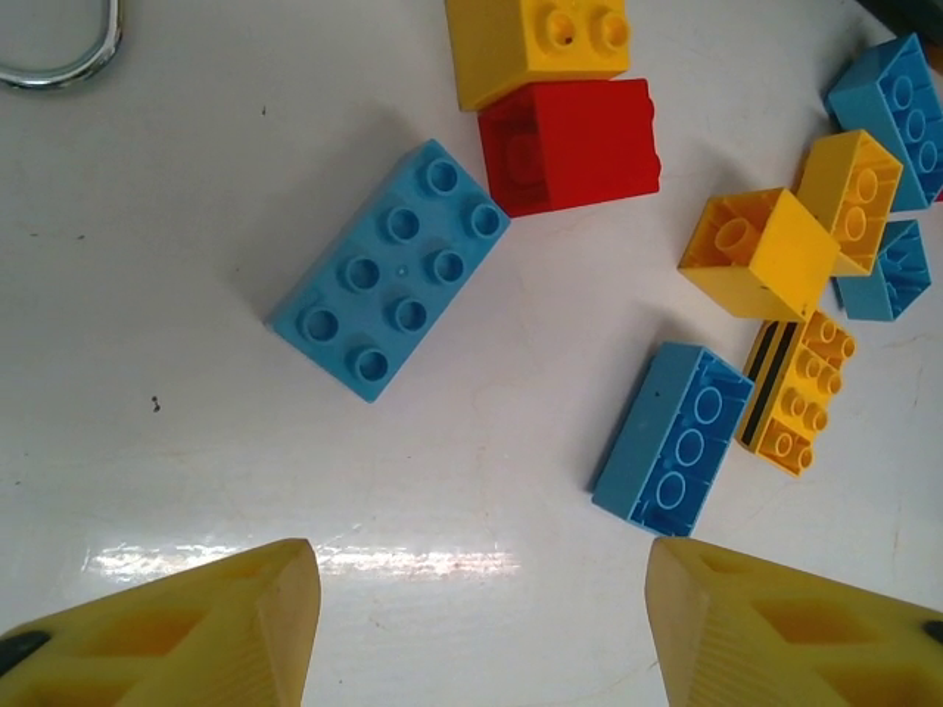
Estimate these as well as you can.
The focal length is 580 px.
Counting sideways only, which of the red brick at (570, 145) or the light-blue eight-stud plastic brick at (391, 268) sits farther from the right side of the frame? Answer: the light-blue eight-stud plastic brick
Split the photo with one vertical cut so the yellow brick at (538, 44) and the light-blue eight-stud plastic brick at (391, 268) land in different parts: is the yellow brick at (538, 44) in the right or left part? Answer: right
